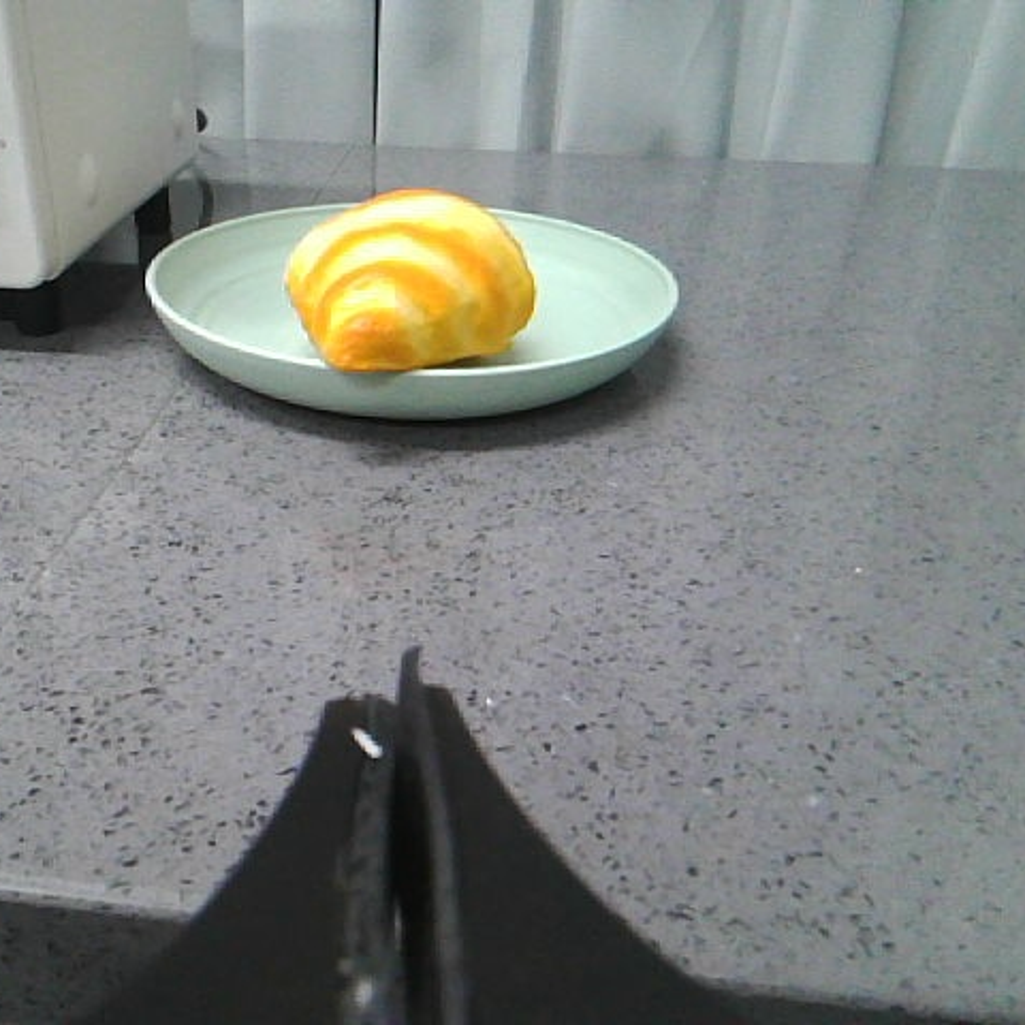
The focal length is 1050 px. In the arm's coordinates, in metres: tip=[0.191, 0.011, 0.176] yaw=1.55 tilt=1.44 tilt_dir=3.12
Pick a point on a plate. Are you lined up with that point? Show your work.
Plate: at (592, 321)
Spot straight below the gripper: below the picture
Error right in the picture: about 0.080 m
Error up in the picture: about 0.303 m
Picture right, in the arm's axes = (cos(yaw), sin(yaw)) = (cos(1.55), sin(1.55)) = (0.021, 1.000)
Picture up, in the arm's axes = (-sin(yaw), cos(yaw)) = (-1.000, 0.021)
Move = error right * picture right + error up * picture up = 0.080 * (0.021, 1.000) + 0.303 * (-1.000, 0.021) = (-0.301, 0.086) m
Target = tip + move = (0.191, 0.011) + (-0.301, 0.086) = (-0.110, 0.097) m
Distance to move = sqrt((-0.301)^2 + 0.086^2) = 0.313 m
Lined up (within 0.02 m)? 0.313 >= 0.02, so no
